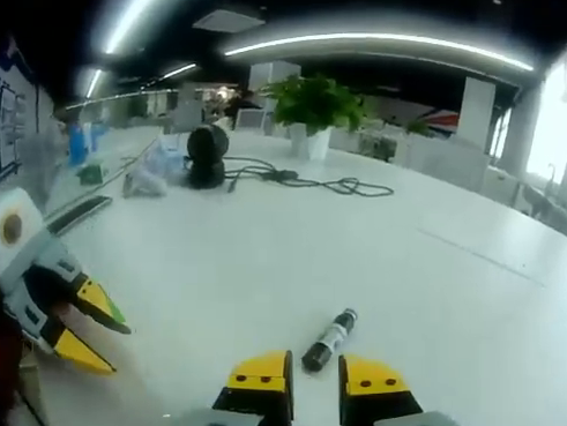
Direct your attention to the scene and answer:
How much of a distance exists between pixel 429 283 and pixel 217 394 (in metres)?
0.269

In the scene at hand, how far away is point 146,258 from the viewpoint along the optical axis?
28.2cm

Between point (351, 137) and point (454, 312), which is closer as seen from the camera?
point (454, 312)

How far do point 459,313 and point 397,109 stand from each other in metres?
4.957

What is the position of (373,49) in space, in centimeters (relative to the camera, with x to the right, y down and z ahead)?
(147.1, -306.3, 351.3)

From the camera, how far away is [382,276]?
0.274m

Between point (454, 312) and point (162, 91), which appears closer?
point (454, 312)

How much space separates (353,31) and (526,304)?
14.775ft

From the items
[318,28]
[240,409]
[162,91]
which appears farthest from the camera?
[162,91]

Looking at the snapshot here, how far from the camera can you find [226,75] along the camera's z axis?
15.624 ft

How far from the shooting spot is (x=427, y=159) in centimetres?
138.1

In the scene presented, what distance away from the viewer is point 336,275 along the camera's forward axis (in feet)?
0.898

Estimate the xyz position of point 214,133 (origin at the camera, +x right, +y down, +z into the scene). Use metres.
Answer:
(-0.154, -0.173, 0.498)

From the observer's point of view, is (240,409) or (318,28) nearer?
(240,409)

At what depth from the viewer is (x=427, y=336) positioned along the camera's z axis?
0.183 meters

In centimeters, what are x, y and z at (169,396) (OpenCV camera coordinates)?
(-9.2, 12.9, 12.8)

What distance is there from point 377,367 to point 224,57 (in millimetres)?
5932

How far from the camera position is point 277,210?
0.433 m

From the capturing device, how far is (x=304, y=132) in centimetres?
81.0

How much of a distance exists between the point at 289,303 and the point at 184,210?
277 mm

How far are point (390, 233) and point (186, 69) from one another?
19.076ft

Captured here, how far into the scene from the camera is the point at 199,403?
0.417ft

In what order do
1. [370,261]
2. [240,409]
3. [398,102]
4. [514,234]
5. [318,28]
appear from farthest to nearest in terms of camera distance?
1. [398,102]
2. [318,28]
3. [514,234]
4. [370,261]
5. [240,409]
